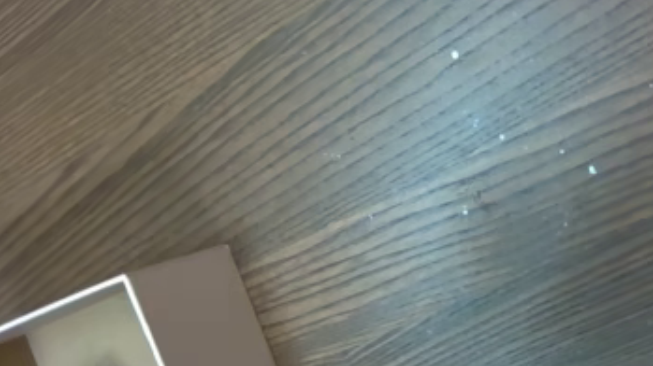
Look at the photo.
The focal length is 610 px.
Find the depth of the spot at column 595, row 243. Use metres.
Approximately 0.320m.
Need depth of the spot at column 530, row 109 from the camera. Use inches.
About 12.9in.
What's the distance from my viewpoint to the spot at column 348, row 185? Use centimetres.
It's 36.4cm away.
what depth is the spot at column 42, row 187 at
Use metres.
Somewhere near 0.435m.
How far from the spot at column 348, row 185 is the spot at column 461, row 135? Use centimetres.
Roughly 7.2cm.
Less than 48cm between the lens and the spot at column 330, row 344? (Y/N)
Y.
